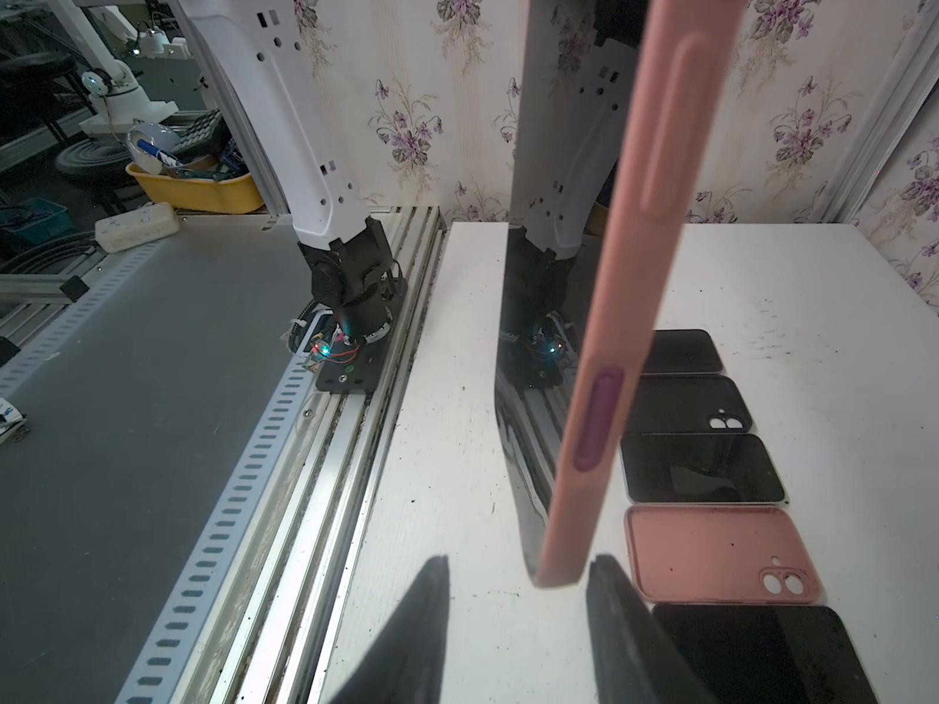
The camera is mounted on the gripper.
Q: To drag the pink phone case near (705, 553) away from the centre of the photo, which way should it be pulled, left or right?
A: right
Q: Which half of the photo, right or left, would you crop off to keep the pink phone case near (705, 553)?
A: left
